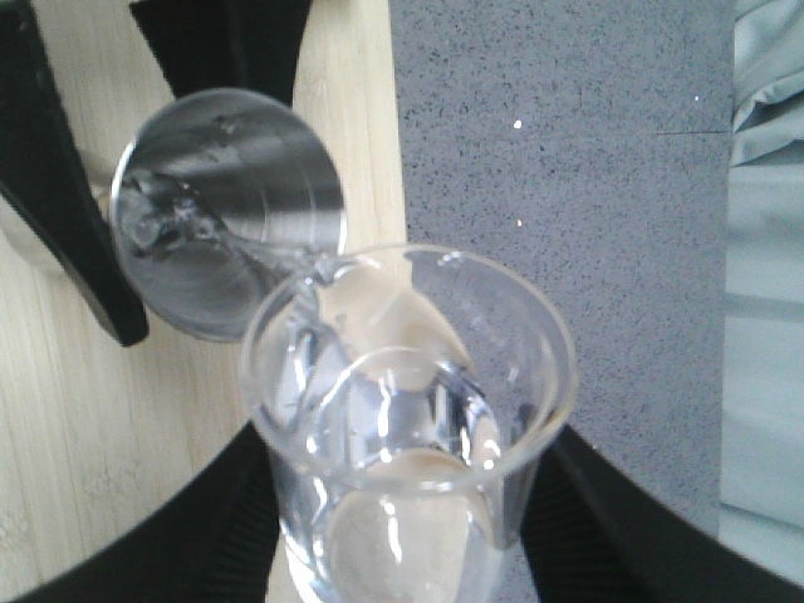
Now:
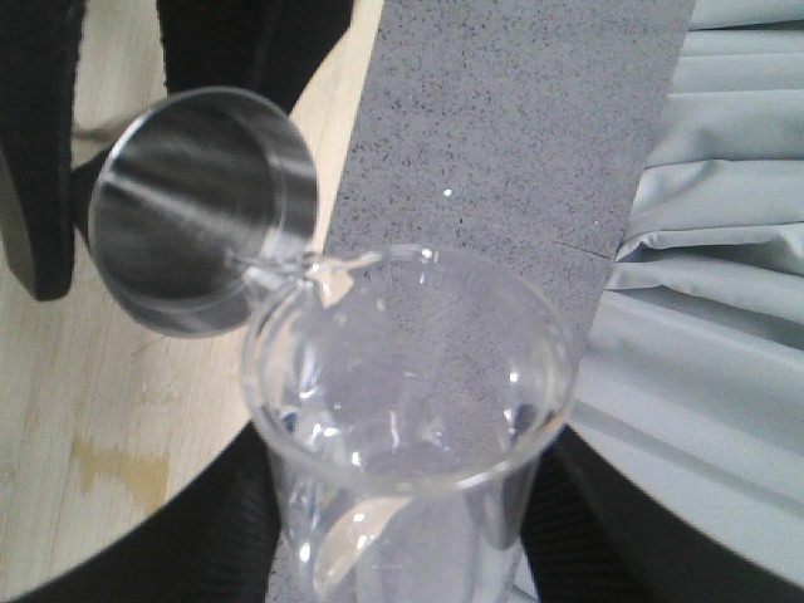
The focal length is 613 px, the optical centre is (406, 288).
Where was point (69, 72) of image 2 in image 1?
[64, 132]
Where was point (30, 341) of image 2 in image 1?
[173, 388]
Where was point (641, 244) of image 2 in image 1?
[757, 103]
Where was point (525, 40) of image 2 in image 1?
out of view
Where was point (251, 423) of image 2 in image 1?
on the gripper
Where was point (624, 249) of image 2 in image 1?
[740, 115]
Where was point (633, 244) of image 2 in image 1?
[748, 106]
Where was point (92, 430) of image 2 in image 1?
hidden
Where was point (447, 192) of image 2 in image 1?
[517, 124]
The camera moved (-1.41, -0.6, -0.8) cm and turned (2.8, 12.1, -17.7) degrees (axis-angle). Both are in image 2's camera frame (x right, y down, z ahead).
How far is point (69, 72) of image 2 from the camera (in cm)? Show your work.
Match in image 1: (64, 132)
Lens distortion: small
Without the rotation = (64, 132) rotated by (-2.8, -12.1, 17.7) degrees = (-49, 13)
Disparity in x = -49 - 69 = -118 px
Pixels from centre = -49 - 406 = -455 px
Depth = (focal length × move right - pixels from centre × move ahead) / disparity = (613 × (-1.41) - (-455) × (-0.8)) / (-118) = (-864.33 - 364) / (-118) = -1228.33 / (-118) = 10.4 cm
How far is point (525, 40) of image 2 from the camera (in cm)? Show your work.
Match in image 1: out of view, so can't triangulate
Depth by eye ≈ 39.3 cm
